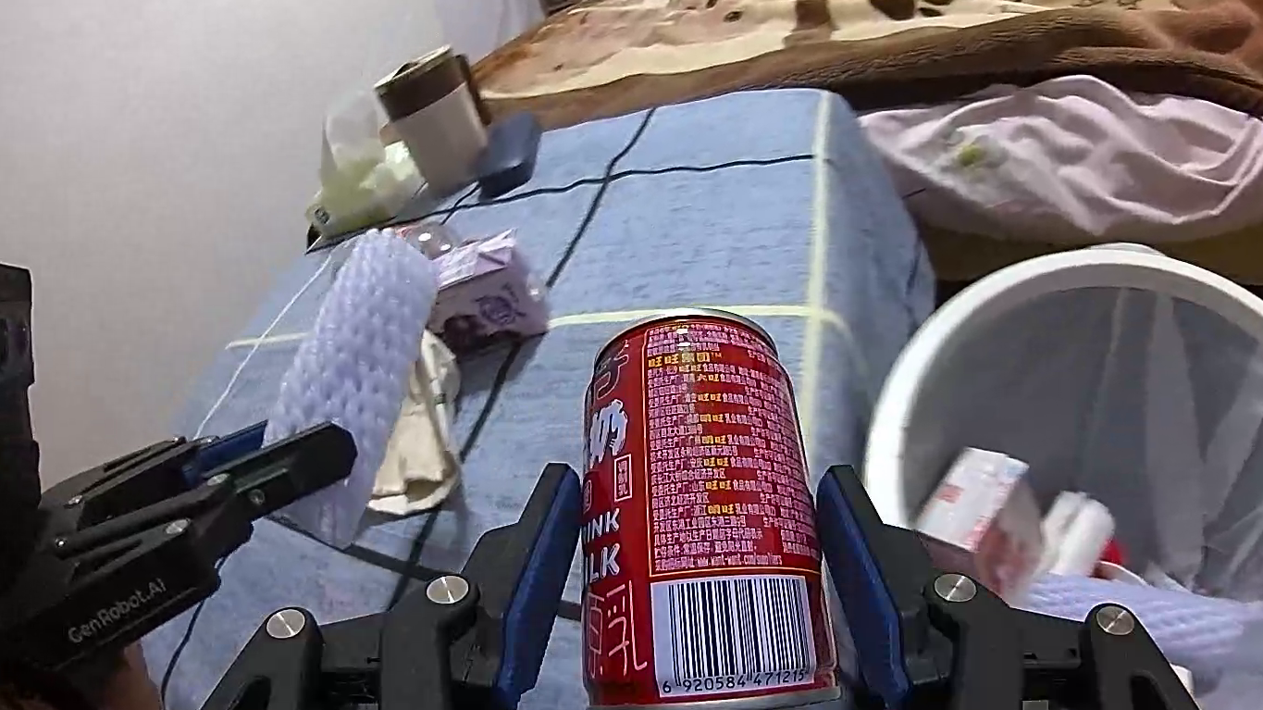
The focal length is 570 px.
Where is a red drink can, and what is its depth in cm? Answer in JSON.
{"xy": [707, 512], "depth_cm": 9.8}
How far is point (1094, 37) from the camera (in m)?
0.453
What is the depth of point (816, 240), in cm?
30.5
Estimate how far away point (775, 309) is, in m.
0.271
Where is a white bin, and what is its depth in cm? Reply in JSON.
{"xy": [901, 392], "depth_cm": 21.0}
